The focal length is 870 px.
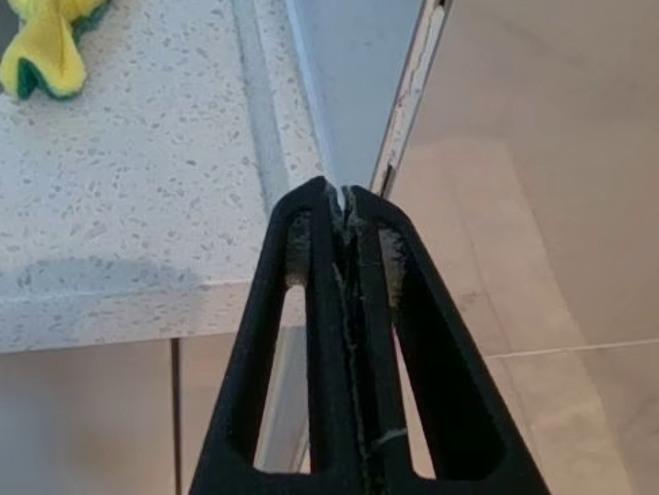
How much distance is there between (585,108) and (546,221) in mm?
47

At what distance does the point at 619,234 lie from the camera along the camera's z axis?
0.26 metres

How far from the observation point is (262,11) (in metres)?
0.34

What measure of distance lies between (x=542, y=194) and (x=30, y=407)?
0.811ft

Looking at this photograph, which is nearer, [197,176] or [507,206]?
[507,206]

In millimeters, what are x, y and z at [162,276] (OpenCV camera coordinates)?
(-60, 10, 307)

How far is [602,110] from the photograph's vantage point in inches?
8.22

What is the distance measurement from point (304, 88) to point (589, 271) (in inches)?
4.55

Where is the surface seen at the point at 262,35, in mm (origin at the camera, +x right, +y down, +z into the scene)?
(-26, -81, 333)

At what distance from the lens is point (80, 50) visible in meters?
0.36

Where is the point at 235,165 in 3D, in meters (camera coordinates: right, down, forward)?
(-0.037, -0.032, 0.339)

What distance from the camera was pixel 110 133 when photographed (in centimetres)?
33.8

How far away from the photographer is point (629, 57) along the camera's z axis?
0.638 ft

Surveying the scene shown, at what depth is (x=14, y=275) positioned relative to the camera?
0.30 metres

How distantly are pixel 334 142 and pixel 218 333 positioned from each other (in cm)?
9.0

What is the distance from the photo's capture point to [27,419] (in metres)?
0.38

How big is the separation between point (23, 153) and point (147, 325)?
0.277 feet

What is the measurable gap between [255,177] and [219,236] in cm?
3.0

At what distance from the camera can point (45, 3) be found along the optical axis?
1.104ft
